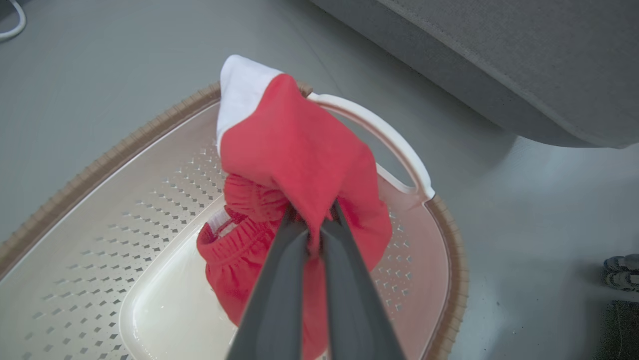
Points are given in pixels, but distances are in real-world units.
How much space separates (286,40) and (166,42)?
0.177 m

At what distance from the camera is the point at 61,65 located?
0.314 meters

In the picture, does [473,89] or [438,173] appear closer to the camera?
[473,89]

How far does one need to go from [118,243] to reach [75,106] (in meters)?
0.220

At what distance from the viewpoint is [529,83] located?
0.240m

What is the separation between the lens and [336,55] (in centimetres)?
39.1

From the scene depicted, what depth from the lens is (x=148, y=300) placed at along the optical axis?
25.1 centimetres

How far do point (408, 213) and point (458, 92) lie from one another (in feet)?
0.729

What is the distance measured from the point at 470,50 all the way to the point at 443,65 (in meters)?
0.041

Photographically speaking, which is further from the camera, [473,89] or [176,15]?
[176,15]

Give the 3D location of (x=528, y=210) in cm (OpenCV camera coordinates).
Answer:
(31.2, 5.8, 35.5)

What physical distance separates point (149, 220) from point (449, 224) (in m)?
0.266

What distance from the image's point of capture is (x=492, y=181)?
36.0 centimetres

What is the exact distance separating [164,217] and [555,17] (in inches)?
15.88

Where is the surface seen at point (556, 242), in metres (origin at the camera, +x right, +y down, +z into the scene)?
(0.350, 0.105, 0.345)

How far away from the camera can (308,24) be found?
40.0 cm

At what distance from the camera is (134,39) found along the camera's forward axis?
343 millimetres

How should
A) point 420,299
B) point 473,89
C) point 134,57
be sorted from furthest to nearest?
point 134,57
point 473,89
point 420,299

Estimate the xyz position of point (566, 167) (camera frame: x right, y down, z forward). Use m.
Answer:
(0.408, -0.006, 0.387)

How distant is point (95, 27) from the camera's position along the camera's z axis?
33.7 centimetres

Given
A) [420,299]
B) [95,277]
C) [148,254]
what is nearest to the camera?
[420,299]

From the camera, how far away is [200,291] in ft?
0.857
